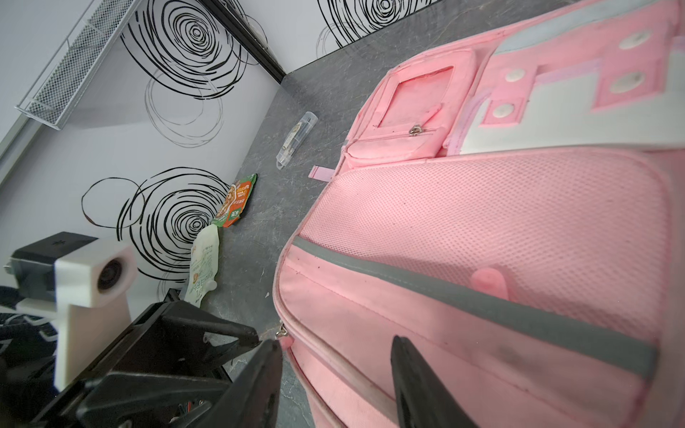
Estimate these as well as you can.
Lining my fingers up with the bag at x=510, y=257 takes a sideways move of 86 mm to the right.
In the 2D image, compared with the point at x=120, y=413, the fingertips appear higher.
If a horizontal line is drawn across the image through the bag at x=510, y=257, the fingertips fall below it.
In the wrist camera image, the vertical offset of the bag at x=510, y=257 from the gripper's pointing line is 17 mm up.
